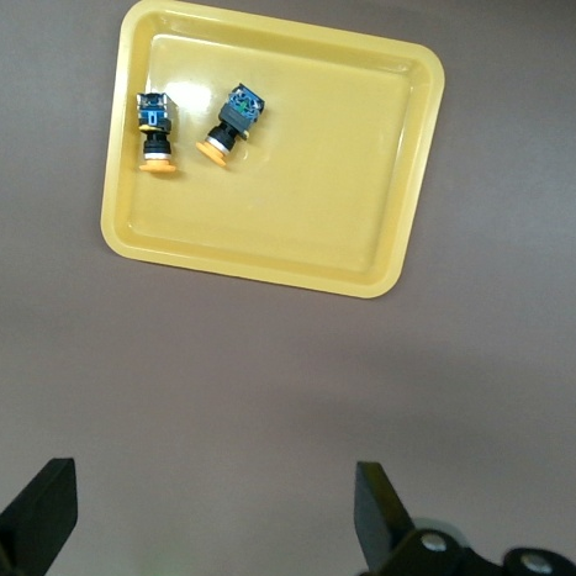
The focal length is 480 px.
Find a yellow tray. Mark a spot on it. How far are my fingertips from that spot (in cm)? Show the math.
Where the fingertips would meet: at (220, 471), depth ≈ 16.4 cm
Yellow tray: at (311, 206), depth ≈ 54.0 cm
Forward = object depth − fingertip depth = 54.0 − 16.4 = 37.6 cm
Right of the fingertips ≈ 7.7 cm
Down from the fingertips ≈ -16.3 cm
Distance = √(forward² + right² + down²) = √(37.6² + 7.7² + (-16.3)²) = 41.7 cm
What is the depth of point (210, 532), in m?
0.628
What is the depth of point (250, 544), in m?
0.630
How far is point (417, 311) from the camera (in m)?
0.561
